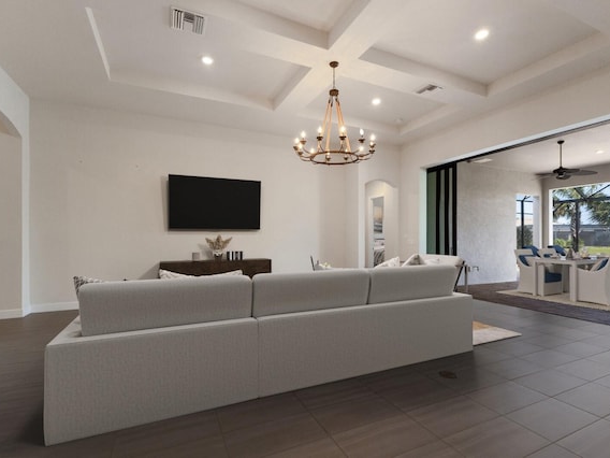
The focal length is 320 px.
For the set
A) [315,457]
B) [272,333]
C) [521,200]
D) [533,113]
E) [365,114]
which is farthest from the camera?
[521,200]

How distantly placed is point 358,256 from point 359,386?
15.2 feet

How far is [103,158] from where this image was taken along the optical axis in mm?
5254

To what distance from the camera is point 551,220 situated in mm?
10123

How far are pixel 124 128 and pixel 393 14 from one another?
459cm

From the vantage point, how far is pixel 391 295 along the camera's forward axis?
9.36 ft

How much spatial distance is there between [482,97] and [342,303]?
422 cm

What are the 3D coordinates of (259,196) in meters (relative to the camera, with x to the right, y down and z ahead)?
(-0.92, -0.65, 6.34)

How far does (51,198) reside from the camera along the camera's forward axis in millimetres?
4918

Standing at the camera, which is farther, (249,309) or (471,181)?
(471,181)

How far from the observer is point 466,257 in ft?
26.6

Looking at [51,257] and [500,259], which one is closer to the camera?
[51,257]

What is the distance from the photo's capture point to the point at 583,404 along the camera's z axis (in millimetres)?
2230

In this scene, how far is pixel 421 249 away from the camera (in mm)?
7015

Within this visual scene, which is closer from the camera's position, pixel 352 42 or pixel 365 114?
pixel 352 42

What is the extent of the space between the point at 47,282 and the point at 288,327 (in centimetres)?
462

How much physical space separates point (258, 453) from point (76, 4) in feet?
12.9

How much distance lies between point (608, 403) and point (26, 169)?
7024 mm

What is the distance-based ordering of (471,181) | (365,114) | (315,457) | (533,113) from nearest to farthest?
(315,457), (533,113), (365,114), (471,181)

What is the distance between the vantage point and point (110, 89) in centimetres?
454

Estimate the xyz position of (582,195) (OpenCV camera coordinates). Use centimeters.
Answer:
(840, -102, 982)

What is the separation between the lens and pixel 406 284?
9.62 ft

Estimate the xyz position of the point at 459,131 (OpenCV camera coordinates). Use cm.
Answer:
(290, -183, 607)
